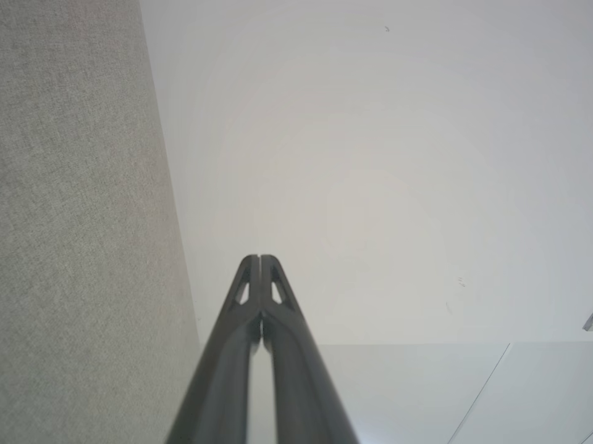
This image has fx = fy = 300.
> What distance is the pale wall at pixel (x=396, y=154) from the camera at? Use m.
It's 0.556 m away.
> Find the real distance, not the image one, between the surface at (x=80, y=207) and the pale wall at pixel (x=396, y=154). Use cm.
About 49.8 cm, straight-line.
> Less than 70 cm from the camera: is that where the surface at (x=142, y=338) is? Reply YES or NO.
YES
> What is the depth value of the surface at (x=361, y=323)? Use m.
Somewhere near 0.777 m.
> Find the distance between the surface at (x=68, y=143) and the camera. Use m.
0.183 m from the camera.
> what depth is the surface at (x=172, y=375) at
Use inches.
It's roughly 14.6 in from the lens.
